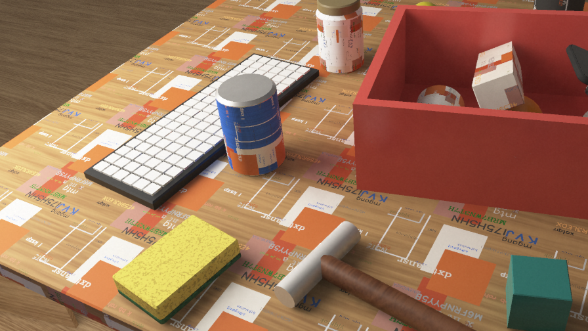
(1) distance from camera to the hammer near 358,284?
(A) 13 in
(B) 23 in
(C) 39 in
Solution: B
(2) Which lies at a shorter distance from the camera: the surface at 564,163 or the can near 251,124?
(A) the can near 251,124
(B) the surface at 564,163
Solution: B
(3) Where along the depth axis is the box near 499,79, counting from the camera?
(A) 14 in
(B) 46 in
(C) 26 in
Solution: C
(4) What distance is the sponge near 177,268 from the camera at?
(A) 24 in
(B) 50 in
Solution: A
(5) What is the distance between the sponge near 177,268 and the box near 499,79, measured point to point?
(A) 23 in
(B) 15 in
Solution: B
(6) Checking: how far is the surface at 434,137 from my camera right now?
(A) 110 in
(B) 26 in
(C) 53 in
Solution: B
(7) I'm checking: the surface at 570,252 further than 10 in from the camera?
(A) No
(B) Yes
Solution: B
(8) Can you tell if the surface at 389,132 is more than 10 in away from the camera?
(A) No
(B) Yes
Solution: B
